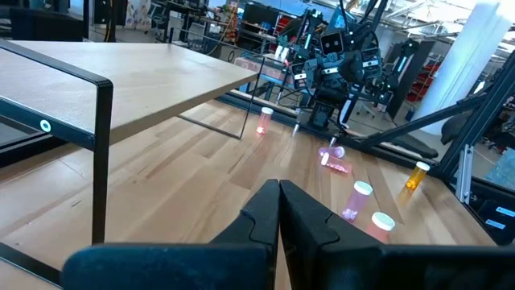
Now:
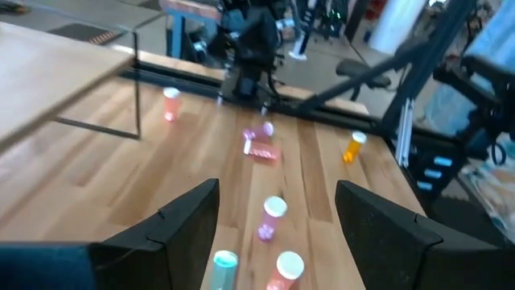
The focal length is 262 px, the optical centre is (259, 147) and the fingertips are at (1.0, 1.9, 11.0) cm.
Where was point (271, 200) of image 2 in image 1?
[359, 183]
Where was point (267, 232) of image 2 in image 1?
[351, 213]
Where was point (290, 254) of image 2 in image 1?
[382, 214]
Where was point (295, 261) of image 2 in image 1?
[387, 219]
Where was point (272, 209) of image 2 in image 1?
[361, 187]
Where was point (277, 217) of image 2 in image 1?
[365, 194]
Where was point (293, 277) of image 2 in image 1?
[387, 229]
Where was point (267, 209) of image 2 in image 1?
[357, 188]
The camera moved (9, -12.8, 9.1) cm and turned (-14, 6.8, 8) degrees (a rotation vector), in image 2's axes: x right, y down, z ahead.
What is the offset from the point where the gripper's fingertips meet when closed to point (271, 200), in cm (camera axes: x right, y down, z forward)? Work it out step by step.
In image 1: (359, 183)
Lens distortion: small
Without the rotation = (359, 183) rotated by (14, -6.8, -8) degrees = (324, 107)
Disparity in y = 107 - 200 = -93 px
Pixels from centre = 107 - 147 = -40 px
Depth = (focal length · move down - pixels from centre · move ahead) / disparity = (262 · (-12.8) - (-40) · 9.1) / (-93) = (-3353.6 - (-364)) / (-93) = -2989.6 / (-93) = 32.1 cm
Right of the camera = (x - centre x) · depth / focal length = (271 - 259) · 32.1 / 262 = 1.5 cm
Down from the camera = (y - centre y) · depth / focal length = (200 - 147) · 32.1 / 262 = 6.5 cm
Offset = (right, down, depth) - fingertips = (1.5, 6.5, 32.1) - (1.0, 1.9, 11.0) = (0.5, 4.6, 21.1) cm
Between the fingers? no
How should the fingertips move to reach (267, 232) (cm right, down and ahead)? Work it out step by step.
In image 1: (351, 213)
Lens distortion: small
Without the rotation = (351, 213) rotated by (14, -6.8, -8) degrees = (319, 136)
Disparity in y = 136 - 232 = -96 px
Pixels from centre = 136 - 147 = -11 px
Depth = (focal length · move down - pixels from centre · move ahead) / disparity = (262 · (-12.8) - (-11) · 9.1) / (-96) = (-3353.6 - (-100.1)) / (-96) = -3253.5 / (-96) = 33.9 cm
Right of the camera = (x - centre x) · depth / focal length = (267 - 259) · 33.9 / 262 = 1.0 cm
Down from the camera = (y - centre y) · depth / focal length = (232 - 147) · 33.9 / 262 = 11.0 cm
Offset = (right, down, depth) - fingertips = (1.0, 11.0, 33.9) - (1.0, 1.9, 11.0) = (0.0, 9.1, 22.9) cm
Between the fingers? no
